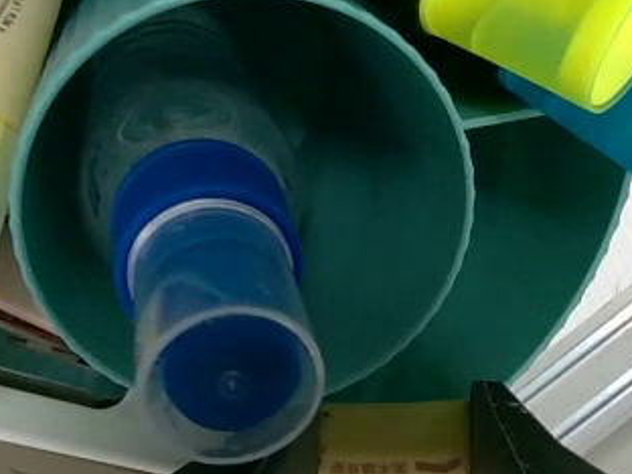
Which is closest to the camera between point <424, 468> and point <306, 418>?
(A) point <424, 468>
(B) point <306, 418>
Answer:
(B) point <306, 418>
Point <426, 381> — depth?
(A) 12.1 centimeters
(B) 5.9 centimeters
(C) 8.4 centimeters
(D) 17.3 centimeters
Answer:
(D) 17.3 centimeters
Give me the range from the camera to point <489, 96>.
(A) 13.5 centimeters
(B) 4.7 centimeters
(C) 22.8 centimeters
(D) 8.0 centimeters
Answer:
(A) 13.5 centimeters
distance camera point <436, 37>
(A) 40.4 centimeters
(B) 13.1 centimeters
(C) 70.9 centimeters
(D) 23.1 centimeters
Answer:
(B) 13.1 centimeters
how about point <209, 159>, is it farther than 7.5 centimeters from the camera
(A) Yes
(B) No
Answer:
(A) Yes
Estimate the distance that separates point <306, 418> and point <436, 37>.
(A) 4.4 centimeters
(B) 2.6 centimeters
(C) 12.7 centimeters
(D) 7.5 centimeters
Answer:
(D) 7.5 centimeters
